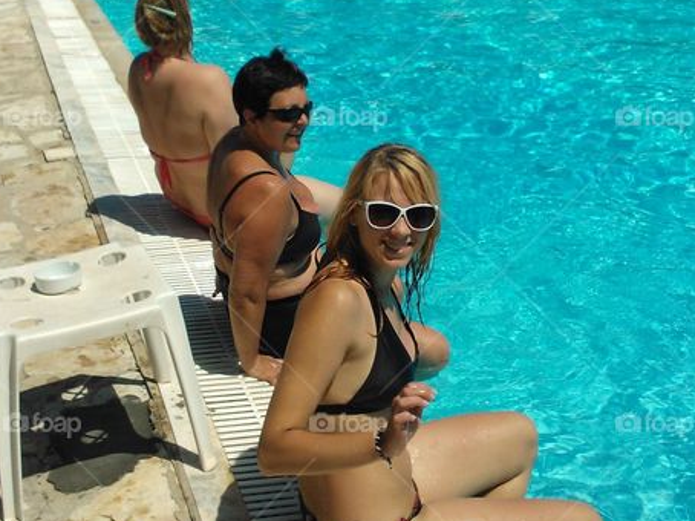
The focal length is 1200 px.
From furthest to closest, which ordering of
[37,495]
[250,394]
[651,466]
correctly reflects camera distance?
[651,466], [250,394], [37,495]

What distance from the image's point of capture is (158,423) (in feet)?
12.7

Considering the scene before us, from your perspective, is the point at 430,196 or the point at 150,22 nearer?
the point at 430,196

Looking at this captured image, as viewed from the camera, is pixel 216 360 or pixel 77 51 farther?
pixel 77 51

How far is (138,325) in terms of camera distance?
3456 millimetres

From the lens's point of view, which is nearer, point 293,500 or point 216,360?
point 293,500

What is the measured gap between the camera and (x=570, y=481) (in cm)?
477

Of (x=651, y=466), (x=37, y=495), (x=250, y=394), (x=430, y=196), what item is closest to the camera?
(x=430, y=196)

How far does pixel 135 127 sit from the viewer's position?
6876 mm

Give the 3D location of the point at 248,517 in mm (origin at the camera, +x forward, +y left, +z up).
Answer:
(3384, 278, -718)

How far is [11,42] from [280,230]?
5900 mm

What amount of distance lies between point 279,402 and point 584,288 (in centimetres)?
387

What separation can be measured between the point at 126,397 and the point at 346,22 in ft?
27.7

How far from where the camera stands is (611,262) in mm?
6657

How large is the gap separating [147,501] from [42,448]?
1.50 ft

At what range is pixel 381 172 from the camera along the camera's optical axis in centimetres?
278

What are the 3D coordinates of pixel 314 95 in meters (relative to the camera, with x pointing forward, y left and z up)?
(9.78, 0.27, 1.35)

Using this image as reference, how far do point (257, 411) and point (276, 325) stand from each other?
0.33 m

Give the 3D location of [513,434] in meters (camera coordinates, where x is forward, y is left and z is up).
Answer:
(3.51, -0.48, -0.50)

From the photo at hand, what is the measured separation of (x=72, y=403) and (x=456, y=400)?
1.95 m

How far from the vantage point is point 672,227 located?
281 inches

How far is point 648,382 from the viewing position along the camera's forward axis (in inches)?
215

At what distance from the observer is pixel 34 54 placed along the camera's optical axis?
867 centimetres
